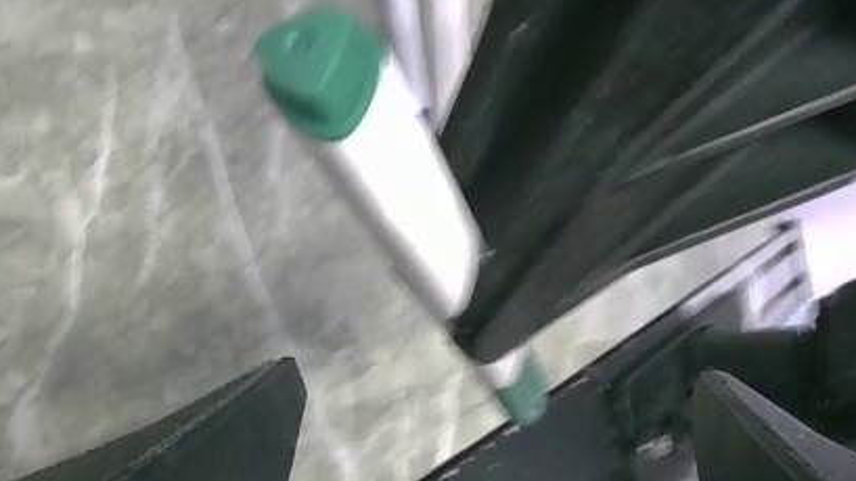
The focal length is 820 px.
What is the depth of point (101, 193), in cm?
18.7
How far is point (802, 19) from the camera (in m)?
0.119
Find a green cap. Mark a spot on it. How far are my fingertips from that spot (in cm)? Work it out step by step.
Where the fingertips would meet: pixel (494, 385), depth ~ 14.9 cm
Green cap: pixel (317, 57), depth ~ 7.7 cm
Ahead = object depth - fingertip depth = 7.7 - 14.9 = -7.2 cm
Right of the fingertips ~ -1.4 cm
Down from the fingertips ~ -3.9 cm
Distance = sqrt(ahead**2 + right**2 + down**2) = sqrt((-7.2)**2 + (-1.4)**2 + (-3.9)**2) = 8.3 cm
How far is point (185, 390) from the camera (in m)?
0.200
